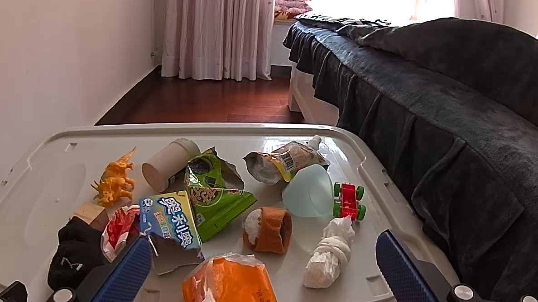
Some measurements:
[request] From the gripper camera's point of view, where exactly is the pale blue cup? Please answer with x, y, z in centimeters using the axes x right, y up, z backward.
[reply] (5.2, -3.7, -32.1)
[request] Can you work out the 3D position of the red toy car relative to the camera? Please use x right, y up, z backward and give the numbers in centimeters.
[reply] (10.7, -5.3, -34.2)
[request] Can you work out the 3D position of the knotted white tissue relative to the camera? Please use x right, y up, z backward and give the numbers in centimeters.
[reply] (6.2, -8.9, -24.9)
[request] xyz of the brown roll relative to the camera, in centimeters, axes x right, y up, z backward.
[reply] (0.4, -7.1, -27.5)
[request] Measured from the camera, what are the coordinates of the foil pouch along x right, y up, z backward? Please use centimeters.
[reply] (2.5, -0.4, -34.6)
